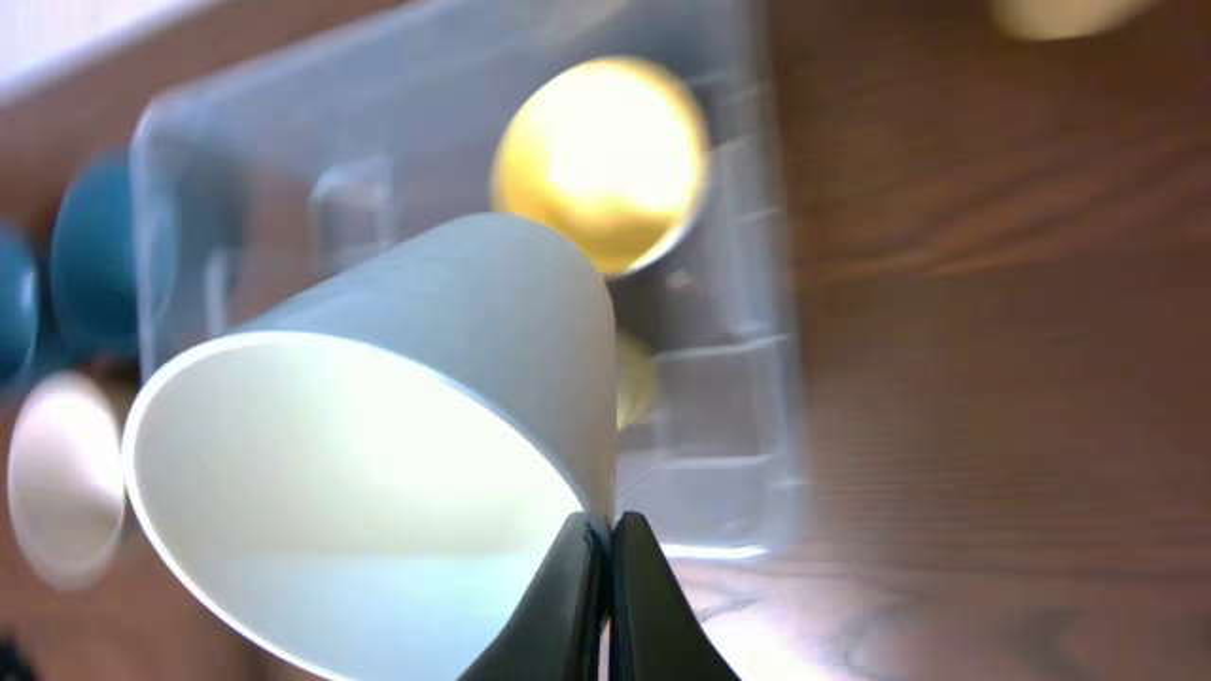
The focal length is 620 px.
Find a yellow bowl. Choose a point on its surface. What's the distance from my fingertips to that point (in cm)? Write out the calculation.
Where the fingertips would meet: pixel (598, 563), depth: about 9.5 cm
Yellow bowl: pixel (602, 152), depth: about 35.5 cm
Ahead = object depth - fingertip depth = 35.5 - 9.5 = 26.0 cm
Right of the fingertips: about 0.2 cm
Down from the fingertips: about -14.2 cm
Total distance = sqrt(ahead^2 + right^2 + down^2) = sqrt(26.0^2 + 0.2^2 + (-14.2)^2) = 29.6 cm
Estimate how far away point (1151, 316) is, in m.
0.300
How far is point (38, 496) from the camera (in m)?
0.567
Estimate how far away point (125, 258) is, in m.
0.571
